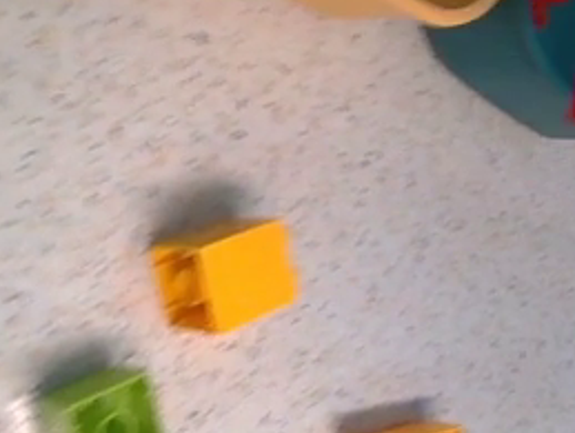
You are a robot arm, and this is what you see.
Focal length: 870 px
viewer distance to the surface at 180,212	321 millimetres
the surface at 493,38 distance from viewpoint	370 millimetres
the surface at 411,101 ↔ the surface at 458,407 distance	155 millimetres
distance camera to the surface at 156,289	314 millimetres
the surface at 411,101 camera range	405 millimetres
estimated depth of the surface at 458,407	430 millimetres
